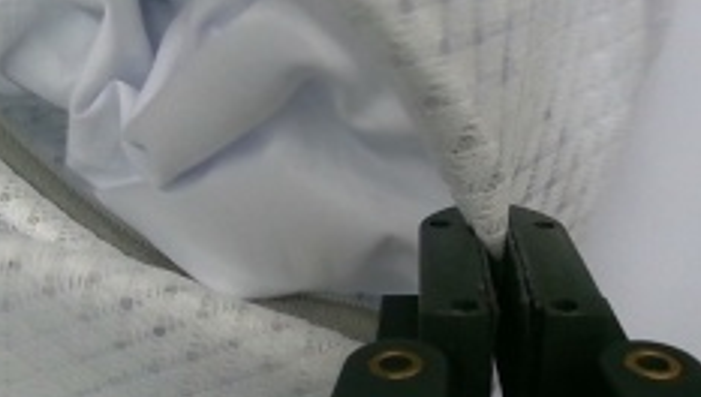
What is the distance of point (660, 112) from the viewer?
0.195 meters

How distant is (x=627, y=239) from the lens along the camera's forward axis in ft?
0.581

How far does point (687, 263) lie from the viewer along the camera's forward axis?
0.578 ft

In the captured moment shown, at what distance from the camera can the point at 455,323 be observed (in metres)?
0.077

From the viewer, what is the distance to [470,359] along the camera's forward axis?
0.252 ft

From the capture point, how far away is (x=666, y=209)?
0.598 ft

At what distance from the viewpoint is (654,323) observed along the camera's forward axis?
16.8cm

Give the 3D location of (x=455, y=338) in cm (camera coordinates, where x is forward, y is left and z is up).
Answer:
(7.7, -1.3, -1.7)

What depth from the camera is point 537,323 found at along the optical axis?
7.6 centimetres

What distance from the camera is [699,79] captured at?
20.2cm
